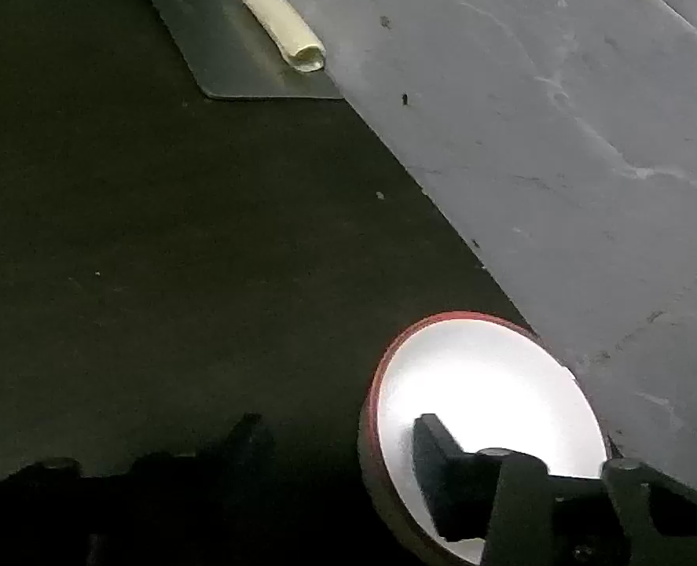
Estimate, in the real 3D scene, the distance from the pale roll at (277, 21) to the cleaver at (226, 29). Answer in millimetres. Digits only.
30
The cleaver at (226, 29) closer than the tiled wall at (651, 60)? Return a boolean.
false
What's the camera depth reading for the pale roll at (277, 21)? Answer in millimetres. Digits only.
309
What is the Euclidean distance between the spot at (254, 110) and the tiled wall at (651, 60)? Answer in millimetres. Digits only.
185
